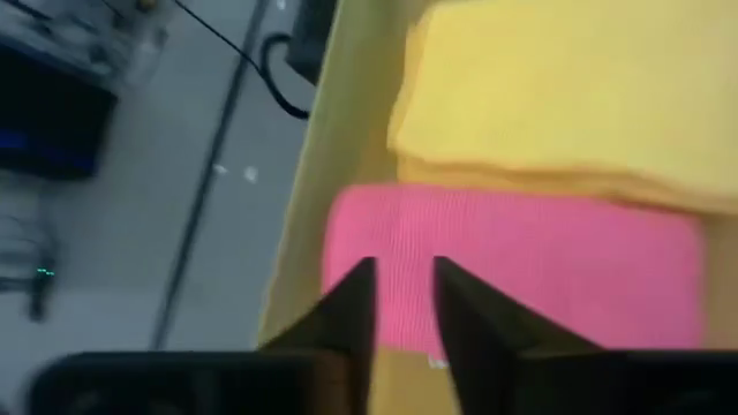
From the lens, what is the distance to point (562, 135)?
0.150 metres

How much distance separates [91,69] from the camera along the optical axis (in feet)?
6.791

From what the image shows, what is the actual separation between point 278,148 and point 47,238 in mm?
1575

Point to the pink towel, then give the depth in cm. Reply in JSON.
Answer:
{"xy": [519, 271], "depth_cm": 14.1}

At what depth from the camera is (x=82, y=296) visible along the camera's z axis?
179.9 cm

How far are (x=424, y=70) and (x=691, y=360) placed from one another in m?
0.174

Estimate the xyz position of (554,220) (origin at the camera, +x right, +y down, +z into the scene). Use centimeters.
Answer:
(6.9, 0.4, 14.1)

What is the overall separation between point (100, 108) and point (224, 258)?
1.198 m

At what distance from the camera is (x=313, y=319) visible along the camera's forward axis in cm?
6.8

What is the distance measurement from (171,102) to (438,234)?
196.6 centimetres

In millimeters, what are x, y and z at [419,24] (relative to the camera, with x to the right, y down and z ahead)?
(24, -97, 193)

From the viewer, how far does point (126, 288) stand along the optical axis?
5.491 feet

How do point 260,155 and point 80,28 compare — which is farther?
point 80,28

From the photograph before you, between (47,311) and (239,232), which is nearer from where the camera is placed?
(239,232)

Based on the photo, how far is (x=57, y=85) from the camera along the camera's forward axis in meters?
1.772

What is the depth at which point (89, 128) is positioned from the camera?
189.6 centimetres

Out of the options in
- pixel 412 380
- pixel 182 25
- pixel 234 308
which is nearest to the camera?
pixel 412 380

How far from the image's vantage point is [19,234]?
2.018m
